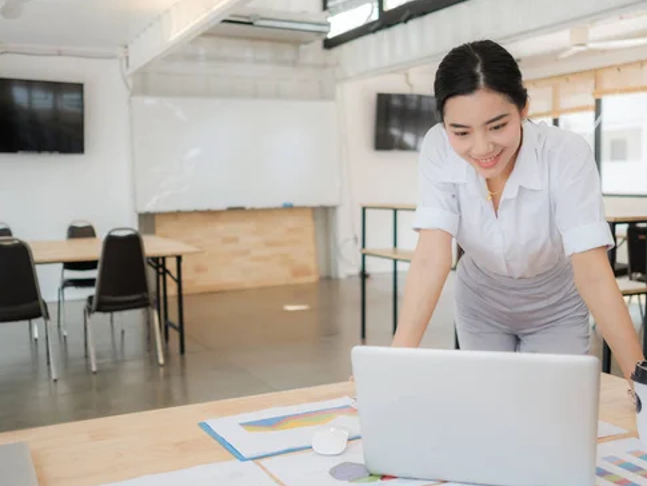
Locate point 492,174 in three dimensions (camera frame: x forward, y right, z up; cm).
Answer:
(131, 33, 13)

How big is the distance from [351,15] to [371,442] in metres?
7.26

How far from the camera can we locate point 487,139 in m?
1.23

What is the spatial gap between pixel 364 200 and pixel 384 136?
2.79ft

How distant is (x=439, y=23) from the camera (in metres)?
5.99

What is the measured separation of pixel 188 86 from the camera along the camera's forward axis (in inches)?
302

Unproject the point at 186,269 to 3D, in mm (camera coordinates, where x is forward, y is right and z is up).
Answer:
(7641, -1533, -291)

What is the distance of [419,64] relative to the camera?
21.5 ft

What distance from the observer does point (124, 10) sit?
18.9 feet

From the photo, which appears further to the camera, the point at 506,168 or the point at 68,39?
the point at 68,39

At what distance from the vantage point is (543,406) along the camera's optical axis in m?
0.93

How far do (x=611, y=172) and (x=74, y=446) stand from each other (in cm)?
812

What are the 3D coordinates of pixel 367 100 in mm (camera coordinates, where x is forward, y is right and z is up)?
(8683, 564, 1816)

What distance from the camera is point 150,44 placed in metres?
6.40

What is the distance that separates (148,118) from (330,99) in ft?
7.45

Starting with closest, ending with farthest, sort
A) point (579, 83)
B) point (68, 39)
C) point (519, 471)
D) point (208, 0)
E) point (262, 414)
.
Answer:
point (519, 471) < point (262, 414) < point (208, 0) < point (68, 39) < point (579, 83)

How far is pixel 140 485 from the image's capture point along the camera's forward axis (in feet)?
3.41

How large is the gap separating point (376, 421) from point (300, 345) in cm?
402

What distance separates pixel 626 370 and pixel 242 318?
16.5 ft

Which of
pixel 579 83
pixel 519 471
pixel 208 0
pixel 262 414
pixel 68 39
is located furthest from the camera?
pixel 579 83

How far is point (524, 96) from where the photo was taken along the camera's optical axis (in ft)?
4.27

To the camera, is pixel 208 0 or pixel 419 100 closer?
pixel 208 0

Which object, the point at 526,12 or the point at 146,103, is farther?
the point at 146,103
